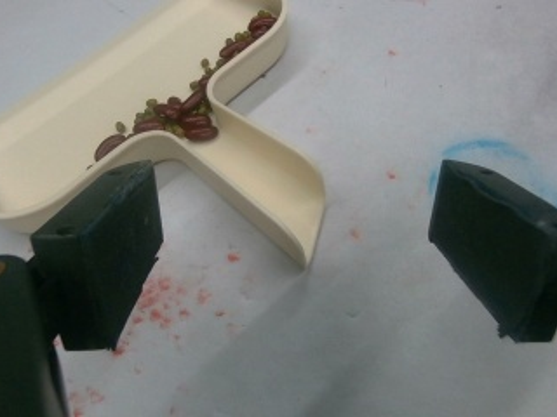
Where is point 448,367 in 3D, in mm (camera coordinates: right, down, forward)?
(51, 48, 114)

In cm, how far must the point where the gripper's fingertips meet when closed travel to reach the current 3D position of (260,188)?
5.1

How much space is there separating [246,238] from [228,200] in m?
0.019

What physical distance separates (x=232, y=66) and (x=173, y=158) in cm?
4.9

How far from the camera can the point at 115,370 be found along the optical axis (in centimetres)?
13.0

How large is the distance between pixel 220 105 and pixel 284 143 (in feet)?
0.119

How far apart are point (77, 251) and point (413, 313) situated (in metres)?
0.101

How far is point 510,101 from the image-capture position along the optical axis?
6.24 inches

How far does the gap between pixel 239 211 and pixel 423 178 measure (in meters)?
0.074

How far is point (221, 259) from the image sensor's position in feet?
0.471

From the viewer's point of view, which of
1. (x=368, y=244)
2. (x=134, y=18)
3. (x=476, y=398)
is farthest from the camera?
(x=134, y=18)

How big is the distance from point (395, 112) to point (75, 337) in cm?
14.6

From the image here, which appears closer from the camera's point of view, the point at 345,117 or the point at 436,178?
the point at 436,178

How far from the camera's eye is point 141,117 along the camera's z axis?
0.608 feet

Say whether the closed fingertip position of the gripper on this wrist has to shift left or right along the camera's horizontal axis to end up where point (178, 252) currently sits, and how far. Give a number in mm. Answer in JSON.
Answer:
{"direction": "left", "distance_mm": 44}

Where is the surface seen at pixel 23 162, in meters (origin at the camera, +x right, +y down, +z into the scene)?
(-0.128, -0.023, 0.187)

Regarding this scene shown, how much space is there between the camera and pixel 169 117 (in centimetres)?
17.8

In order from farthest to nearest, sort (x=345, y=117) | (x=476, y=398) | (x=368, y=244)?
(x=345, y=117)
(x=368, y=244)
(x=476, y=398)

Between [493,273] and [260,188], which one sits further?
[260,188]

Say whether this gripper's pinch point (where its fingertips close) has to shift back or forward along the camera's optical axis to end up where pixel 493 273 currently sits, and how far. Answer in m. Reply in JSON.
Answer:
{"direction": "back", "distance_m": 0.026}

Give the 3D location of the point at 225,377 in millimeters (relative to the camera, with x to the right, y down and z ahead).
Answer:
(-17, 55, 122)

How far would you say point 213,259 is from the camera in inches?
5.68

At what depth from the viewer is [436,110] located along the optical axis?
16.2cm

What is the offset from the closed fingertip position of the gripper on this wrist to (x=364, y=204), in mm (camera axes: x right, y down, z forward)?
(29, 3, 38)

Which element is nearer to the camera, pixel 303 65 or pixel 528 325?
pixel 528 325

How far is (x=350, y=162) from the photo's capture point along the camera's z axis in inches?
6.15

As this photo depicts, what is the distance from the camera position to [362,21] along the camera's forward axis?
0.652 ft
